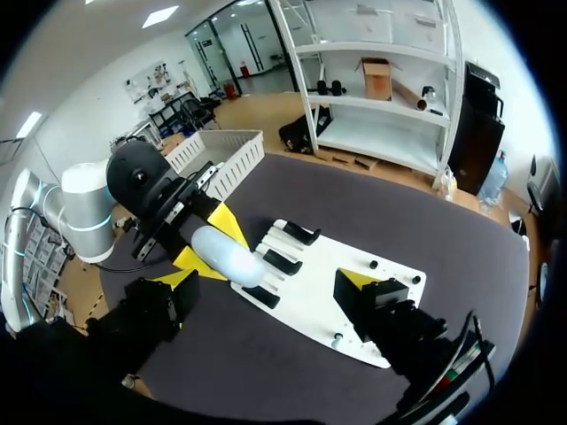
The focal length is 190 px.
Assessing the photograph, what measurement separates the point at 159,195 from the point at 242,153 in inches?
11.69

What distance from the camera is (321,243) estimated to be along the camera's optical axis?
1.011ft

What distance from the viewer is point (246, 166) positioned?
48.1 centimetres

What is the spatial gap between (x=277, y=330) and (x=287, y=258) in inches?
4.82

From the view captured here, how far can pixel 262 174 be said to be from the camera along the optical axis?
1.578 ft

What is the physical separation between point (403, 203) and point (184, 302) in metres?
0.388

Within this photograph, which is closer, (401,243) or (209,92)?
(401,243)

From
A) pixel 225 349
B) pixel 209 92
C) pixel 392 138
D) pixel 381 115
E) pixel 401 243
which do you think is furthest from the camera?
pixel 209 92

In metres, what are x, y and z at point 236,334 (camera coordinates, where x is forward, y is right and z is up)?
(0.249, -0.059, -0.207)

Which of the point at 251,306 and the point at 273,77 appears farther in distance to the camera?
the point at 273,77

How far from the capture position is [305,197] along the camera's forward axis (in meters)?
0.392

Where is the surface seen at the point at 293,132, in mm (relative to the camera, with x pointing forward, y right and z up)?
(1722, 205, 726)

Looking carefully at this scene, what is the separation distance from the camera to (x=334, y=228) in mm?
325

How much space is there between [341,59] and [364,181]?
149.6 cm

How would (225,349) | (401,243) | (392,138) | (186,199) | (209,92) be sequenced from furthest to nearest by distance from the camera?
(209,92) → (392,138) → (401,243) → (225,349) → (186,199)

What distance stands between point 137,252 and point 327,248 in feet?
0.903

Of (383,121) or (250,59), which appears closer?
(383,121)

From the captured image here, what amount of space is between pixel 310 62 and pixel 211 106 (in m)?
2.472

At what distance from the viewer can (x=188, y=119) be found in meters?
2.218

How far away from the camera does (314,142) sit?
5.232ft

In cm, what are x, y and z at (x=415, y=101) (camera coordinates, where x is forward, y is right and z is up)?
(78.2, 91.0, 67.0)

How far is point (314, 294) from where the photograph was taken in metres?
0.257

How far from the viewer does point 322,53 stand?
120.9cm
